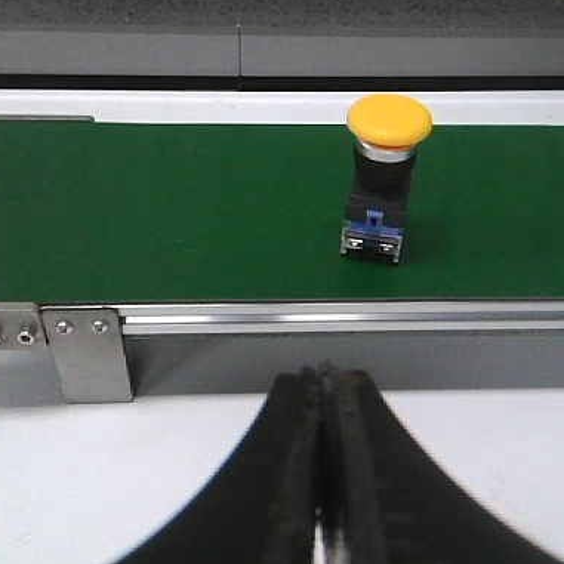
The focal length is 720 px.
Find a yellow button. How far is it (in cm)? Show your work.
Pixel: (382, 120)
Opposite edges: (348, 121), (431, 121)
Apparent span = 431 - 348 = 83 px
Physical span ≈ 3.7 cm
Distance = focal length * physical span / apparent span = 720 * 3.7 / 83 = 32.1 cm
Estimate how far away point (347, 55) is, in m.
0.600
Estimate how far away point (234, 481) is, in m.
0.083
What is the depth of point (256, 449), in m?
0.092
